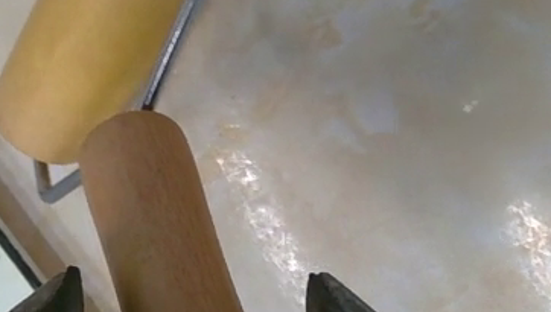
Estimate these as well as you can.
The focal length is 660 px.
Q1. Is the spot at (189, 122) further back in the scene than the spot at (398, 130)? True or false?
A1. true

Q2. Camera distance of the spot at (425, 285) in millimetres?
A2. ~206 mm

Q3. How far is the spot at (189, 122) to the spot at (483, 210) in millimetres?
A3. ~99 mm

Q4. At what distance from the camera does the spot at (391, 172) appear in millimetres?
A4. ~200 mm

Q5. Depth reading at the spot at (483, 210) in millimetres?
A5. ~192 mm

